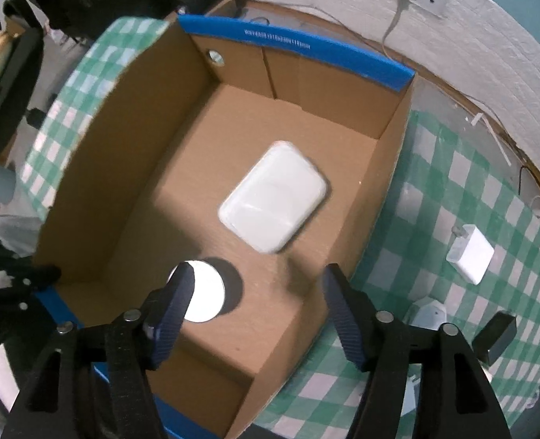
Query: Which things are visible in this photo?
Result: A cardboard box with blue tape on its edges, white objects inside it, black gripper fingers, a checkered cloth and several small items on the cloth are visible.
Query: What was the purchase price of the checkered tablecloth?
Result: Cannot be determined from the photo.
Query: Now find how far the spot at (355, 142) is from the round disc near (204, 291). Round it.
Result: The real-world distance between the round disc near (204, 291) and the spot at (355, 142) is approximately 0.21 meters.
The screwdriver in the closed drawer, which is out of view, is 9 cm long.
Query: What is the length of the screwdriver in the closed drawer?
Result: The screwdriver in the closed drawer is 9 cm long.
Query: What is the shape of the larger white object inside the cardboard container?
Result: A rectangle with rounded corners.
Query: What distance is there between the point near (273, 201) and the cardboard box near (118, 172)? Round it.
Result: Measured point to point, the point near (273, 201) and the cardboard box near (118, 172) are 0.16 meters apart.
